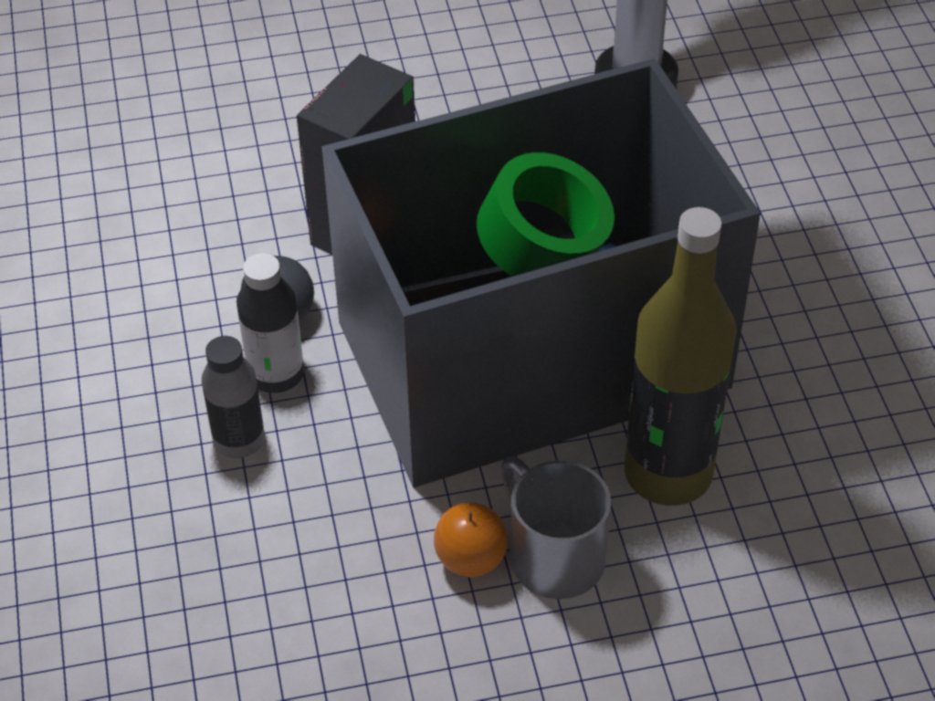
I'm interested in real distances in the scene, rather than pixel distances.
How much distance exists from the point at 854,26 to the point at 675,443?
67.0cm

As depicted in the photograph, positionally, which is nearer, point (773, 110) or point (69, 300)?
point (69, 300)

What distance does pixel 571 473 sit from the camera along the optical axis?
1.453 meters

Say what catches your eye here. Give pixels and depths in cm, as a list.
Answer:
- mug (559,514): 149.8 cm

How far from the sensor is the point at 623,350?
149.7 cm

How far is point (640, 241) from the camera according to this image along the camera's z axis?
55.59 inches

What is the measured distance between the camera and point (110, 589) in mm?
1469

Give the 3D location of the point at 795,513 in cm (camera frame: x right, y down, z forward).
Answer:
(27.4, 13.6, 151.1)

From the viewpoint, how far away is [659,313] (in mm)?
1372

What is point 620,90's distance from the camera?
5.101 feet

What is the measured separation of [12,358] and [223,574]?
0.314m

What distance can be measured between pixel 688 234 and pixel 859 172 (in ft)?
1.729

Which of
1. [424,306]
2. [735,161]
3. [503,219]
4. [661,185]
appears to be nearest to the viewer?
[424,306]

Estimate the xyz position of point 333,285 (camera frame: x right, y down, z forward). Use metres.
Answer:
(-0.124, -0.061, 1.683)

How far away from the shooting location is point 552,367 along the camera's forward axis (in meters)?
1.479

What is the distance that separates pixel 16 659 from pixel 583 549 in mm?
455

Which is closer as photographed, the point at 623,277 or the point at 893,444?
the point at 623,277

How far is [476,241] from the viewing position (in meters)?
1.628
